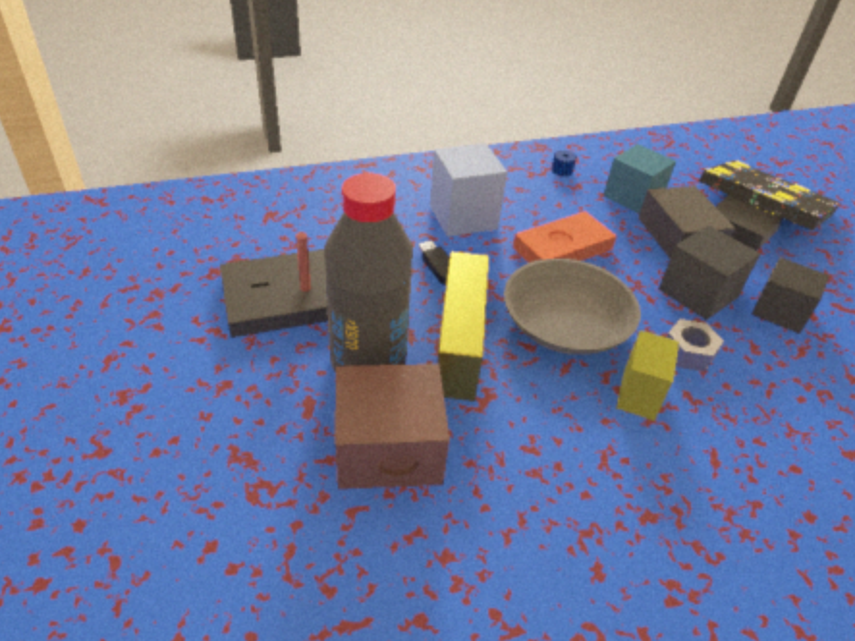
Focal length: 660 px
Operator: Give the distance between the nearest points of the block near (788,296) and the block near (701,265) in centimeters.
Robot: 1.3
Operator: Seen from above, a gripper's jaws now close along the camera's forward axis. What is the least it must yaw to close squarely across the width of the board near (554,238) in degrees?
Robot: 30
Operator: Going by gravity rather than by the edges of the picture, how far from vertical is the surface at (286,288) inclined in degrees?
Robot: 90
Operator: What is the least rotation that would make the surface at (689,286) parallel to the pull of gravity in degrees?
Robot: 0
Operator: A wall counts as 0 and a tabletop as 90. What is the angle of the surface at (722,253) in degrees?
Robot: 90
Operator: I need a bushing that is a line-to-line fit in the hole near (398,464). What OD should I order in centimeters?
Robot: 2.2
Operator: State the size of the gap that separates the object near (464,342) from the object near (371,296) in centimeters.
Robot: 2.2
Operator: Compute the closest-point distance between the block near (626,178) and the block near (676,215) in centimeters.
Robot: 0.6
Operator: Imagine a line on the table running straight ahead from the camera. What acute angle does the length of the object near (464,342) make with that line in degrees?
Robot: 3
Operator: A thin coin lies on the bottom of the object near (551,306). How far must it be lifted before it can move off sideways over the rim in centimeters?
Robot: 1.8
